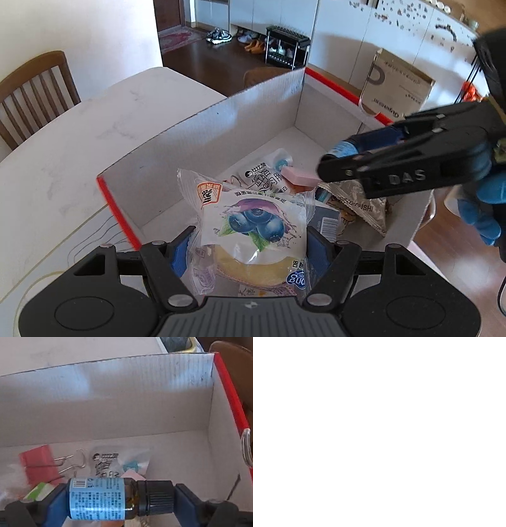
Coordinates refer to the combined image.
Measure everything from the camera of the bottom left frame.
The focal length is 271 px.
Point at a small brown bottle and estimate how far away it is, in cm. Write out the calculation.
Location: (117, 498)
Edges: (120, 478), (120, 519)
Span in the image = 519 - 478 = 41 px
Actual span: about 2.1 cm
Depth = focal length * actual span / span in the image = 271 * 2.1 / 41 = 13.9 cm
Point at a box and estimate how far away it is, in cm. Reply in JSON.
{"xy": [228, 420], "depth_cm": 19.7}
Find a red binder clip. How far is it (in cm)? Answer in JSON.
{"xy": [36, 464], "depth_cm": 25.6}
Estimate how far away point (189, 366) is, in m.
0.231
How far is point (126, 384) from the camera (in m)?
0.250
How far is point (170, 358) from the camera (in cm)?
22.5
